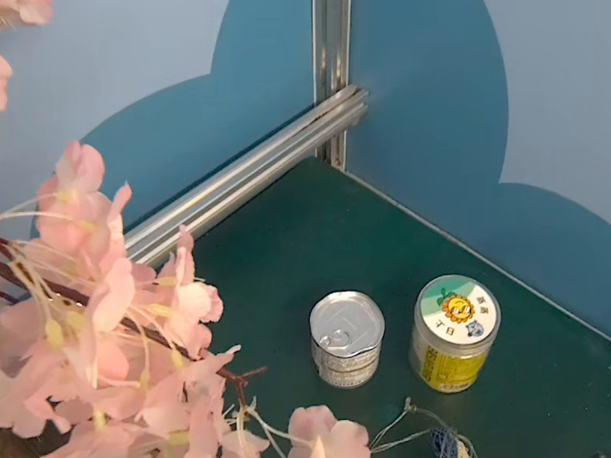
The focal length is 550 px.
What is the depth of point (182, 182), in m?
0.634
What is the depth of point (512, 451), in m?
0.543
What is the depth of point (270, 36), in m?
0.616
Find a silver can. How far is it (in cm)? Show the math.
Position in the image: (345, 319)
Endpoints: (311, 339), (382, 339)
Span in pixels = 382 − 311 = 71 px
Real span ≈ 6.9 cm
Depth = focal length × real span ÷ span in pixels = 550 × 6.9 ÷ 71 = 53.5 cm
